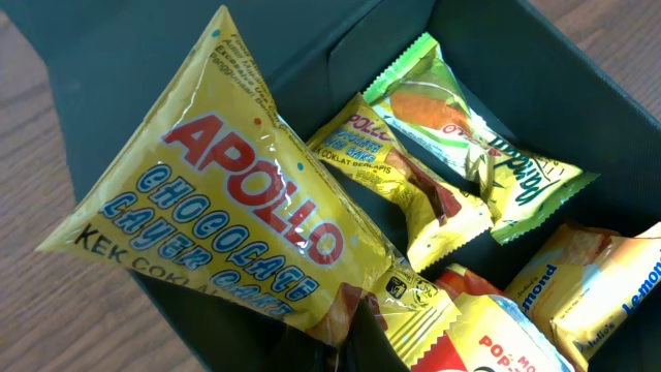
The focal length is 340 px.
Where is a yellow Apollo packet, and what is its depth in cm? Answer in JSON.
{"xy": [354, 143], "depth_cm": 17.8}
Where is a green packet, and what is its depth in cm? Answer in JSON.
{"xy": [529, 182], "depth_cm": 16.2}
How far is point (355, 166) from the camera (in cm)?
17.7
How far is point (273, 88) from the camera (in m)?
0.135
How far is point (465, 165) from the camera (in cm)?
19.1
